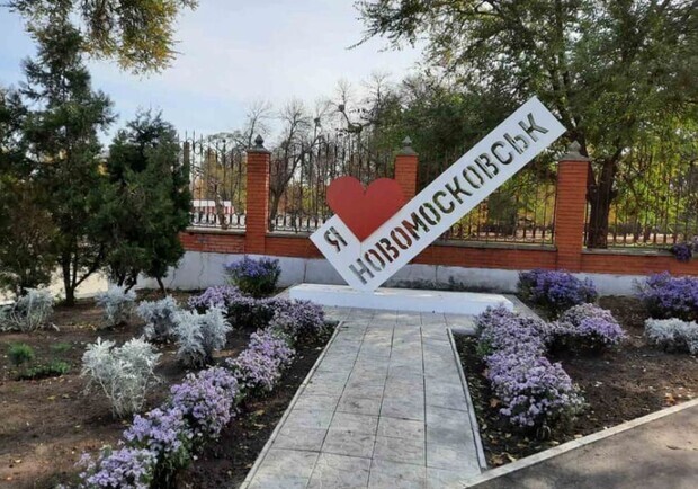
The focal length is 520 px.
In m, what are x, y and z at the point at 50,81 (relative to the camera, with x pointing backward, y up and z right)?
(-8.09, 2.53, -4.65)

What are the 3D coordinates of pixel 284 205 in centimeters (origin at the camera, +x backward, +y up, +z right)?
(-1023, 76, -127)

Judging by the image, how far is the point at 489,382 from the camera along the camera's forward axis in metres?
4.57

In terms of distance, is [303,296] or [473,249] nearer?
[303,296]

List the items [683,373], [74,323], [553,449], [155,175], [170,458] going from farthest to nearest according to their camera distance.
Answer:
1. [155,175]
2. [74,323]
3. [683,373]
4. [553,449]
5. [170,458]

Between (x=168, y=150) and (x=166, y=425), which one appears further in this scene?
(x=168, y=150)

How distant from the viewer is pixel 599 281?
29.4ft

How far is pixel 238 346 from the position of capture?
5.50 m

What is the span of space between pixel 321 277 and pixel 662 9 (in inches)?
306

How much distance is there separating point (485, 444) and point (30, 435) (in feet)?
9.66

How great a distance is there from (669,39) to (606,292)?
4.56 m

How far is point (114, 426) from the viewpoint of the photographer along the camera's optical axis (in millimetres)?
3471

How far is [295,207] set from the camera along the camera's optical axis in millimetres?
10023

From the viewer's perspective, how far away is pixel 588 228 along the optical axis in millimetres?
9383

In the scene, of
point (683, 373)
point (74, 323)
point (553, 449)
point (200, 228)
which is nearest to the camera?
point (553, 449)

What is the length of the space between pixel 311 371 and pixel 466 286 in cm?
517

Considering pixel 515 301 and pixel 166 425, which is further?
pixel 515 301

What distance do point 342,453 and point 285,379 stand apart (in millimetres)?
1452

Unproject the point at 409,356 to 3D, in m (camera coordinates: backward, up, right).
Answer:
(-5.27, -1.13, 0.61)

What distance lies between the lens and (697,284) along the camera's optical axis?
23.3ft

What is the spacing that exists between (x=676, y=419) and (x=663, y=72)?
7033 mm

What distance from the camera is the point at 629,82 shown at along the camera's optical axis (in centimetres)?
891

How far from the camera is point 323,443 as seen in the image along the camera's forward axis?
3.33 metres
